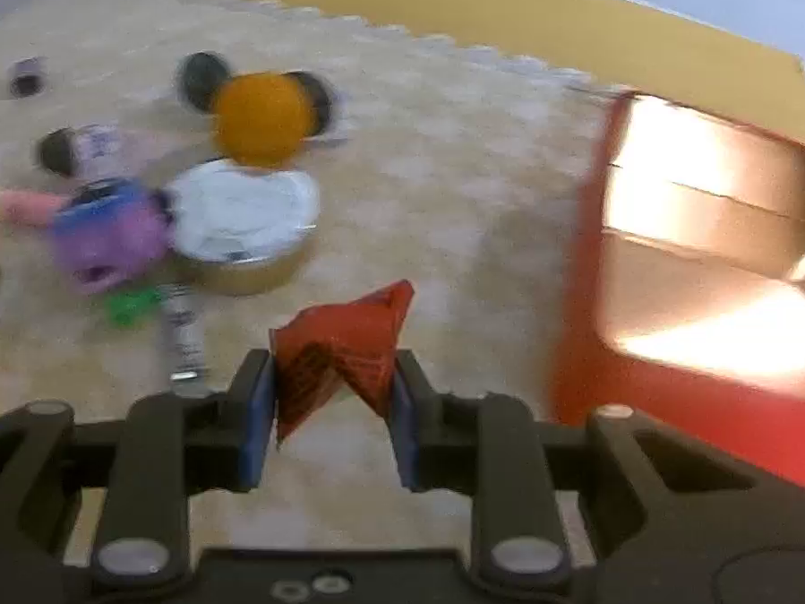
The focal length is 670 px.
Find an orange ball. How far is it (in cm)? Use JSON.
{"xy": [260, 113], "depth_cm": 34.1}
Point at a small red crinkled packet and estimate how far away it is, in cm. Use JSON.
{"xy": [349, 340], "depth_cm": 13.1}
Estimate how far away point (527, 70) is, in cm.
45.1
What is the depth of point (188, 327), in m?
0.285
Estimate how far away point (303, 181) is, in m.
0.332
